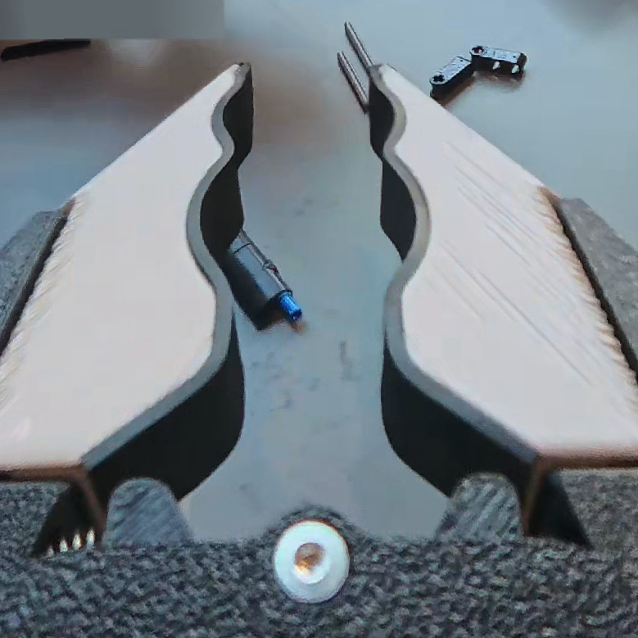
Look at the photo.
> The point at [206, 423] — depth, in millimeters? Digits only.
76
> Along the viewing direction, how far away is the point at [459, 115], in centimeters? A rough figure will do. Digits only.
25
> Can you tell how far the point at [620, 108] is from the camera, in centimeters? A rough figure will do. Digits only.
24
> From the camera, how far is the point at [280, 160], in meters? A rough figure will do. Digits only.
0.26
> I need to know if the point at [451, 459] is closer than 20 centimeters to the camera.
Yes
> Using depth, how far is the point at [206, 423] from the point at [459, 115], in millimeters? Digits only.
212
